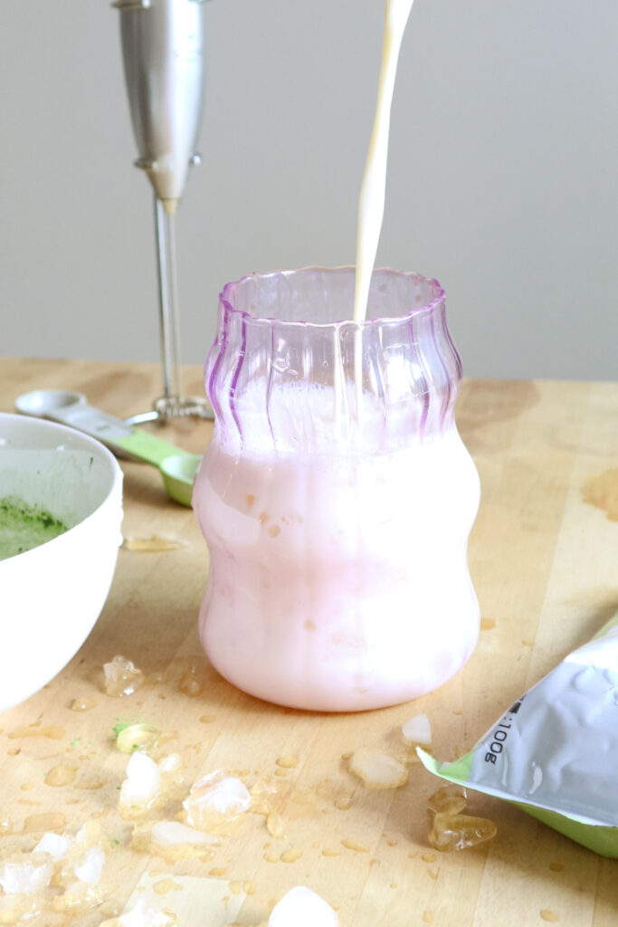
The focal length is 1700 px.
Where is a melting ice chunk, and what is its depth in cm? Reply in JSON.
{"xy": [216, 802], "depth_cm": 44.3}
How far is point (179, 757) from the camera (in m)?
0.462
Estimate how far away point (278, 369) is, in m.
0.462
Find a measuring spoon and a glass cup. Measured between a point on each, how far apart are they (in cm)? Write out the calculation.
Measuring spoon: at (115, 435), depth: about 63.7 cm
Glass cup: at (337, 493), depth: about 46.2 cm
Offset across the image: about 8.2 cm
Depth offset = 63.7 - 46.2 = 17.5 cm
Distance = sqrt(offset across the image^2 + depth offset^2) = sqrt(8.2^2 + 17.5^2) = 19.3 cm
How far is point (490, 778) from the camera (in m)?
0.432
